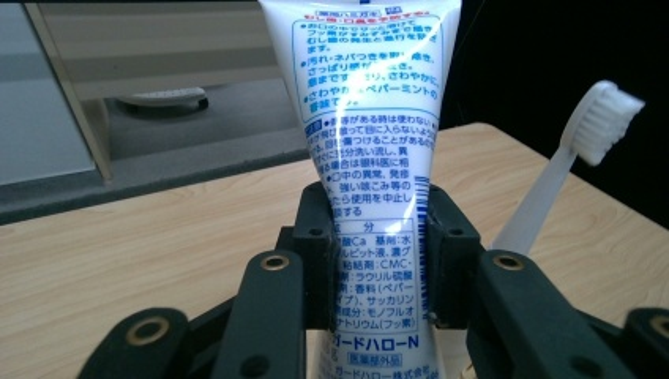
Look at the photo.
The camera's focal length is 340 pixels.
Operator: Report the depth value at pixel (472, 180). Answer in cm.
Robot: around 46.3 centimeters
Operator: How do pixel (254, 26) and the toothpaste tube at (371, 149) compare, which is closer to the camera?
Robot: the toothpaste tube at (371, 149)
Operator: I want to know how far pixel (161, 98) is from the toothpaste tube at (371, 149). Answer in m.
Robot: around 1.727 meters
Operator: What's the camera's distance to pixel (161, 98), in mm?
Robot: around 1559 millimeters
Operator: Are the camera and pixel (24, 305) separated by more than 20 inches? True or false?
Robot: false
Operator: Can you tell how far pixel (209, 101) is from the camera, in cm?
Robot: around 176.5 centimeters
